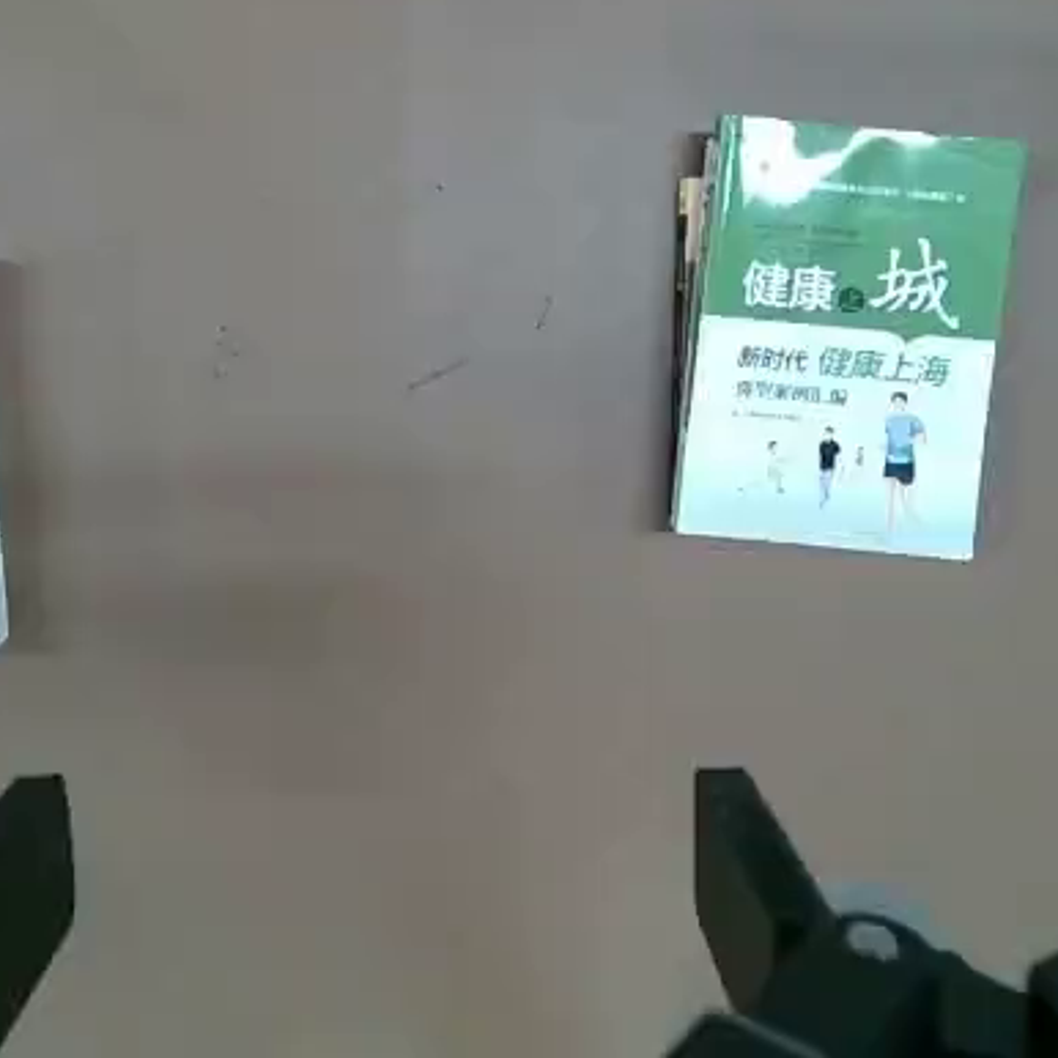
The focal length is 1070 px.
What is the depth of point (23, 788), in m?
0.13
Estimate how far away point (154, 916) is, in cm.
67.6
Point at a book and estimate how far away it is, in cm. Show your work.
Location: (845, 256)
Edge pixels: (817, 543), (857, 128)
Size in pixels = √((857 − 817)² + (543 − 128)²) = 417 px
Actual size ≈ 23.6 cm
Depth = focal length × actual size ÷ size in pixels = 1070 × 23.6 ÷ 417 = 60.6 cm
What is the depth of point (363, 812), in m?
0.67
